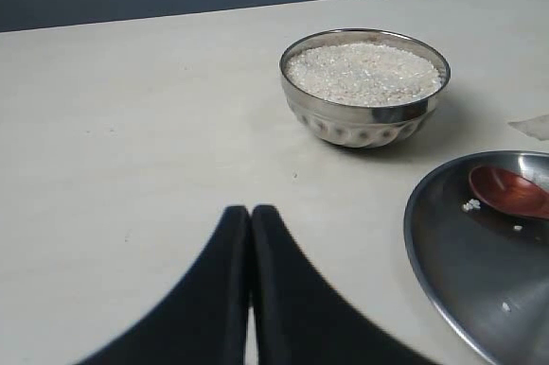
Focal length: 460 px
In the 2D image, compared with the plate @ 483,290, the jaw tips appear higher.
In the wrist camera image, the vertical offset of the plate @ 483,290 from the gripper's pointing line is 12.8 cm down.
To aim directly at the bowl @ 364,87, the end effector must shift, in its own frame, down.
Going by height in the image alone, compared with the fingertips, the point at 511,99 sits higher.
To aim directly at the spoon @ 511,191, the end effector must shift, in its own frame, down.
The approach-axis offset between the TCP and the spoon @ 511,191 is 19.9 cm.
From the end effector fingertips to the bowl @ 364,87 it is 27.6 cm.
